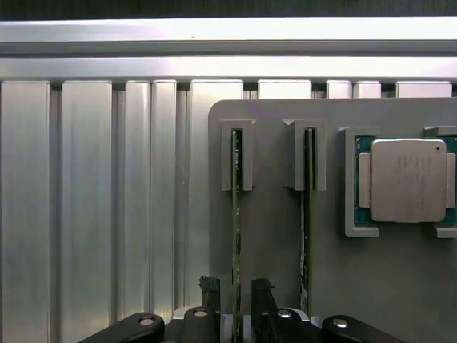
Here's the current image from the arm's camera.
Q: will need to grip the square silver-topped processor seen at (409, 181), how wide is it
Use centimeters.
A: ~3.8 centimeters
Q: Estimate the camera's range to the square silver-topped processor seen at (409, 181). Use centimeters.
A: ~16.1 centimeters
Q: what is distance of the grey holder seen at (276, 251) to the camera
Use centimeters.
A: ~17.8 centimeters
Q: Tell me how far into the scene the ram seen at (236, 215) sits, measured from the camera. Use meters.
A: ~0.162 meters
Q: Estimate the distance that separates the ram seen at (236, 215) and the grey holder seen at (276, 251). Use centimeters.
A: ~3.6 centimeters
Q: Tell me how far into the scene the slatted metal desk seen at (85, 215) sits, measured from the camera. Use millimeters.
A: ~192 millimeters
